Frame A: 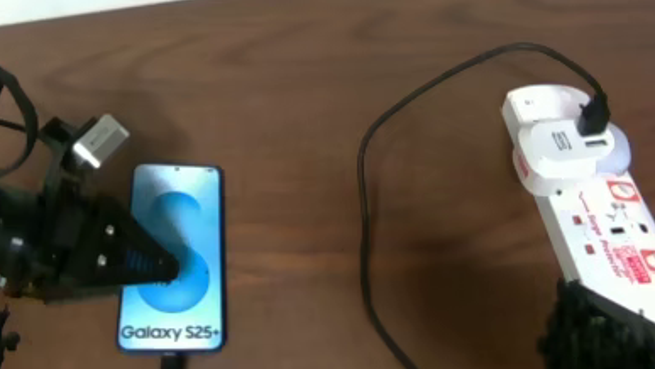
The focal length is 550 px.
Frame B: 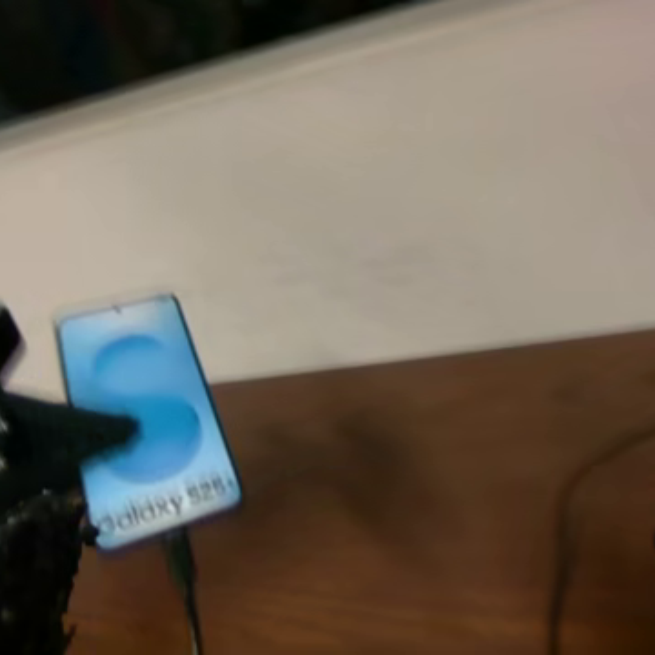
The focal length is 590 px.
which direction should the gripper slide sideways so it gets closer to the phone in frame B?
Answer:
left
